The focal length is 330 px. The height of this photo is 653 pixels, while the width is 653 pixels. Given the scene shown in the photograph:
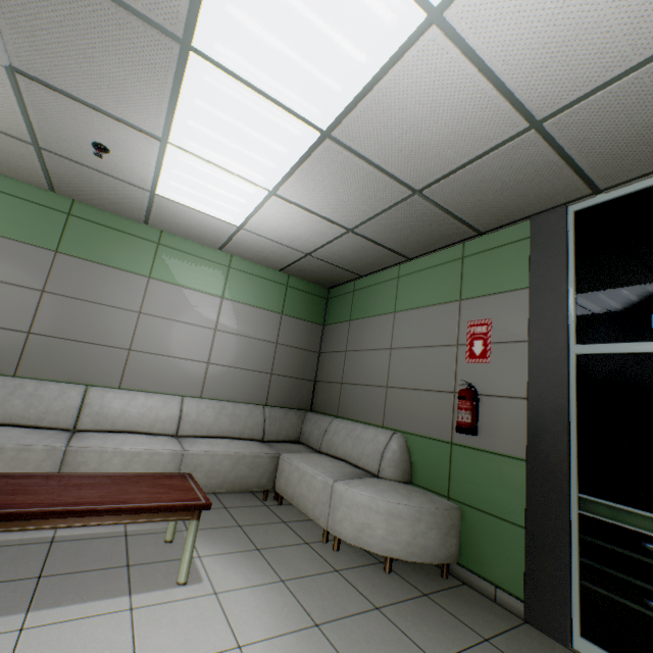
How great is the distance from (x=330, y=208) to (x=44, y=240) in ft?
11.2

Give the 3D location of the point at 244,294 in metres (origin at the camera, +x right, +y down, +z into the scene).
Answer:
(-1.29, -0.50, 5.11)

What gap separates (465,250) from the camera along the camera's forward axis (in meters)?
3.65

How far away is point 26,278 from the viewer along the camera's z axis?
12.2ft

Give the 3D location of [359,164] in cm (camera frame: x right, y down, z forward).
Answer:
(28, -134, 271)

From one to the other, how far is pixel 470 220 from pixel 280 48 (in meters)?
2.27

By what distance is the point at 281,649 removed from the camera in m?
1.80

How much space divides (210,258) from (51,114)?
93.9 inches

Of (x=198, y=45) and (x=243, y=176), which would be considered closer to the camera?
(x=198, y=45)

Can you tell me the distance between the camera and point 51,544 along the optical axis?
8.15 ft

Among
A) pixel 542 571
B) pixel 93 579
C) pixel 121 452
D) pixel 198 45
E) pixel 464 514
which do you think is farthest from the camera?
pixel 121 452

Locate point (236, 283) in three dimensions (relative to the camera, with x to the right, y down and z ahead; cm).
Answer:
(-140, -67, 505)

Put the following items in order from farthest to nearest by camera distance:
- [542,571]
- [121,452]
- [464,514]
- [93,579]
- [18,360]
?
[18,360] → [121,452] → [464,514] → [542,571] → [93,579]

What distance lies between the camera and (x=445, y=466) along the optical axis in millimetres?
3250

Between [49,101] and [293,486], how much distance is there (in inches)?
164

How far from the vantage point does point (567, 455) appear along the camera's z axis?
7.95 feet

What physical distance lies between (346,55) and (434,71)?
514 millimetres

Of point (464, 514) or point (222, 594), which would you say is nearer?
point (222, 594)

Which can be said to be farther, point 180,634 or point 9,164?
point 9,164

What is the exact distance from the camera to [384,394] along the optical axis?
420 cm

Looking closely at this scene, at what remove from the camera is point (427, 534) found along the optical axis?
278 centimetres

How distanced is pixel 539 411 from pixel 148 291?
15.2 ft

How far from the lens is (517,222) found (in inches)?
126
